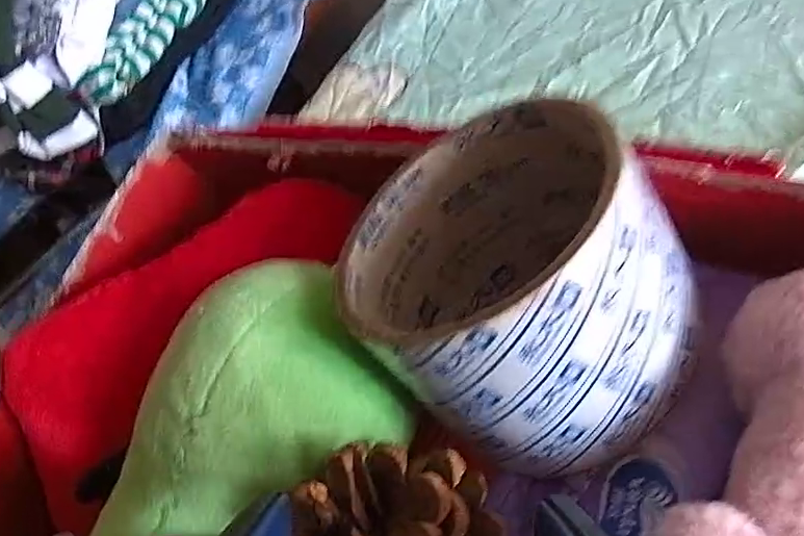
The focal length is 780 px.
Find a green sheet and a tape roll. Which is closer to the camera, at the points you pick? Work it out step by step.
Green sheet: at (675, 6), depth ≈ 42.4 cm
Tape roll: at (517, 308), depth ≈ 15.3 cm
Depths: 15.3 < 42.4
Answer: tape roll
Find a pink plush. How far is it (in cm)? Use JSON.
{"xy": [800, 388], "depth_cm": 15.2}
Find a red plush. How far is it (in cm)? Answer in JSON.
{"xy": [102, 348], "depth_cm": 23.7}
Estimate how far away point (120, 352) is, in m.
0.24
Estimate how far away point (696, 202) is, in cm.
19.9
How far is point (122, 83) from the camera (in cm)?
56.3
